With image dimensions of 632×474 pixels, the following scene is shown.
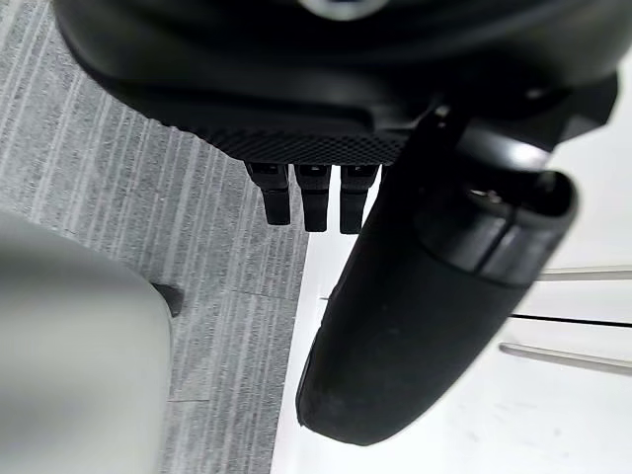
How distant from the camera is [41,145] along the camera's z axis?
0.478m

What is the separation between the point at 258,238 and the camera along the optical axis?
64.4cm

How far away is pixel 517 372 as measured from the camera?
25.9 cm

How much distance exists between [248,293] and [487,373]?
0.473 m

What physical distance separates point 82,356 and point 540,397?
32.4 centimetres

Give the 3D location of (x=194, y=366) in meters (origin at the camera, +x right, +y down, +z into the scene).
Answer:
(-0.262, 0.223, 0.569)

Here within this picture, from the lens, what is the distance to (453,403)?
0.305 m

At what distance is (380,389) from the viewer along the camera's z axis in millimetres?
64

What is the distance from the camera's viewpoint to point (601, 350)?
0.685 ft

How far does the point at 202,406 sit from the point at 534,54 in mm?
681

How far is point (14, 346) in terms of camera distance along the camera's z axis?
0.469 feet

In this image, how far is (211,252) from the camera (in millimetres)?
595

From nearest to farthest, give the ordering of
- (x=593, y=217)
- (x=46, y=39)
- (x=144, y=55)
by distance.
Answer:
(x=144, y=55), (x=593, y=217), (x=46, y=39)

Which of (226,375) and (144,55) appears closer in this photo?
(144,55)

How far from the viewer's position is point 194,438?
56.0 centimetres

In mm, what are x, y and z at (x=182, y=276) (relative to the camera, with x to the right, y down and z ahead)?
(-284, 50, 567)

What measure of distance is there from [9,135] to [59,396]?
545 millimetres

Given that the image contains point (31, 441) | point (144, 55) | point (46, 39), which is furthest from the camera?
point (46, 39)

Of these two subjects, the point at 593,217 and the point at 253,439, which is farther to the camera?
the point at 253,439

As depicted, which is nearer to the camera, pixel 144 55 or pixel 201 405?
pixel 144 55

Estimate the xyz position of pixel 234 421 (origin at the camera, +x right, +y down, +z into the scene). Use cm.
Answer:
(-19.4, 34.3, 59.7)

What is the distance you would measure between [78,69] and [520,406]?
2.594ft
